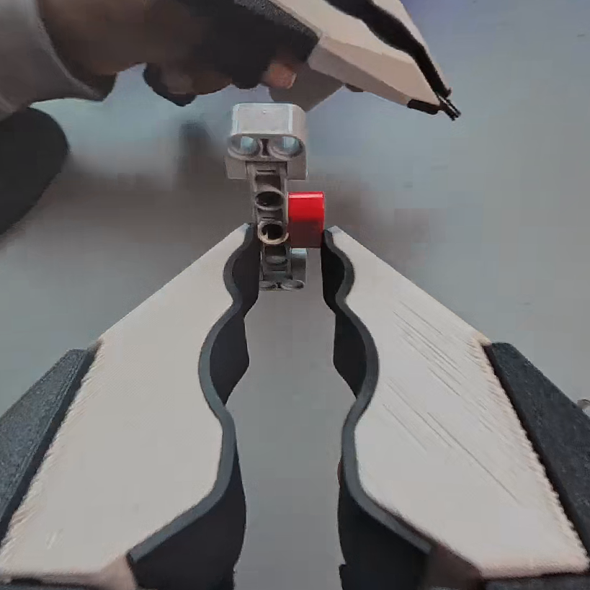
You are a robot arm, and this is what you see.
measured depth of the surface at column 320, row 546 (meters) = 0.182
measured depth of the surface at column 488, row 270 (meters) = 0.252
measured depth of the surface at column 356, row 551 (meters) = 0.075
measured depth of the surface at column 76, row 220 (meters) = 0.306
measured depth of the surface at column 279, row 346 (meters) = 0.236
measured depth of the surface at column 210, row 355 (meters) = 0.095
